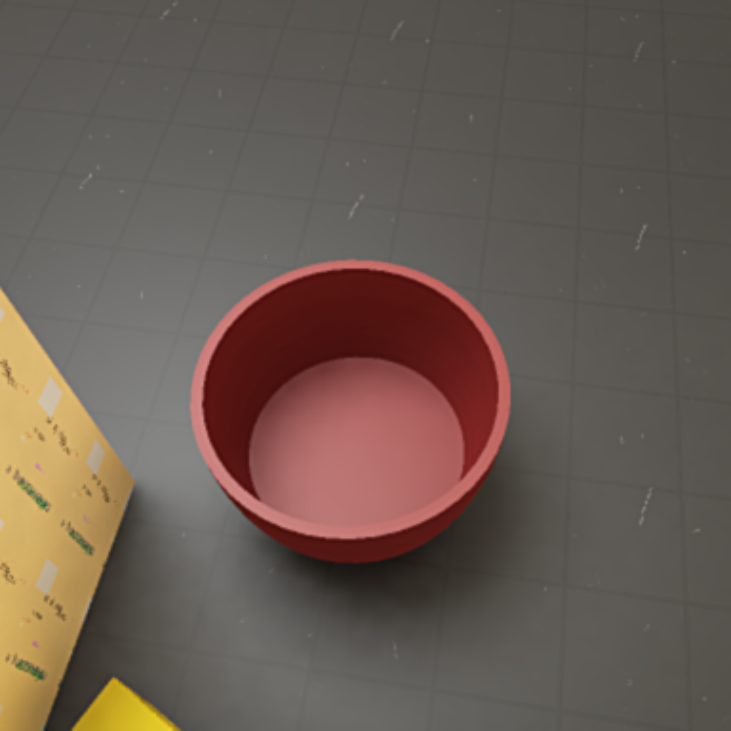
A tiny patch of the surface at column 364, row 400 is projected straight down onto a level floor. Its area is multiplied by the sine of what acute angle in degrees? 90
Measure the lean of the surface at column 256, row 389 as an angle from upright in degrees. 15
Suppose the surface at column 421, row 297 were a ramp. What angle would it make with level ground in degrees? 87
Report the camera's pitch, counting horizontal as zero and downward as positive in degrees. 58
